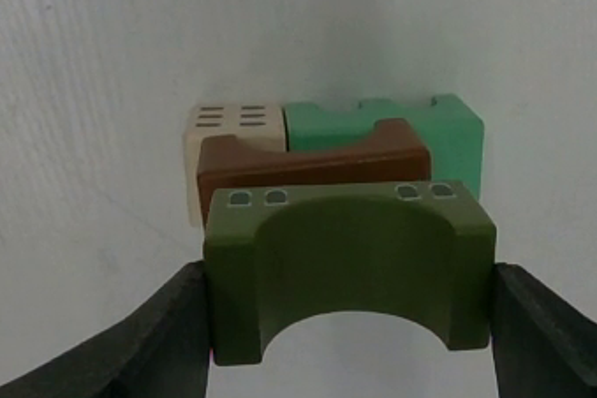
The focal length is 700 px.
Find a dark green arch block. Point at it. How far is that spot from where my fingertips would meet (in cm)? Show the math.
Where the fingertips would meet: at (358, 254), depth: about 14.9 cm
Dark green arch block: at (398, 249), depth: about 14.9 cm
Forward = object depth - fingertip depth = 14.9 - 14.9 = 0.0 cm
Right of the fingertips: about 0.9 cm
Down from the fingertips: about -0.1 cm
Distance = sqrt(forward^2 + right^2 + down^2) = sqrt(0.0^2 + 0.9^2 + (-0.1)^2) = 0.9 cm
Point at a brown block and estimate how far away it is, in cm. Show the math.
Location: (391, 152)
Edge pixels: (197, 180), (419, 140)
Apparent size = sqrt((419 - 197)^2 + (180 - 140)^2) = 226 px
True size: about 6.0 cm
Distance from the camera = focal length * true size / apparent size = 700 * 6.0 / 226 = 18.6 cm
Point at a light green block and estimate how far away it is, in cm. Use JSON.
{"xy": [446, 124], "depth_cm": 20.9}
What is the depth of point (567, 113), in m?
0.242
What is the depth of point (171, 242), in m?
0.238
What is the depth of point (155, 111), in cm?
22.1
